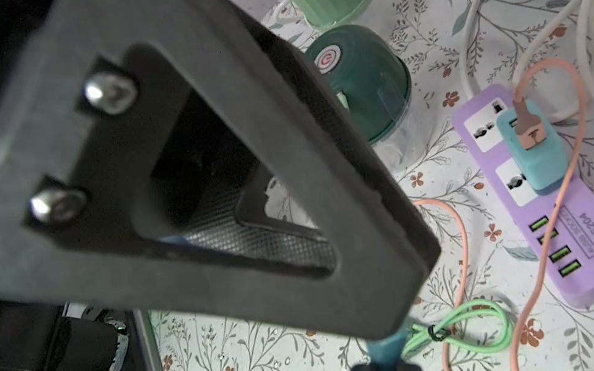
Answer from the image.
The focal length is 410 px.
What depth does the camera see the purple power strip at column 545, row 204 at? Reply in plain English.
The range from the camera to the purple power strip at column 545, row 204 is 236 millimetres.

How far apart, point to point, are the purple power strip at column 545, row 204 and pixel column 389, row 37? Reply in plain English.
The estimated distance from pixel column 389, row 37 to the purple power strip at column 545, row 204 is 276 millimetres.

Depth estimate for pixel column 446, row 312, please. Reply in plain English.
The z-distance from the camera to pixel column 446, row 312 is 287 millimetres.

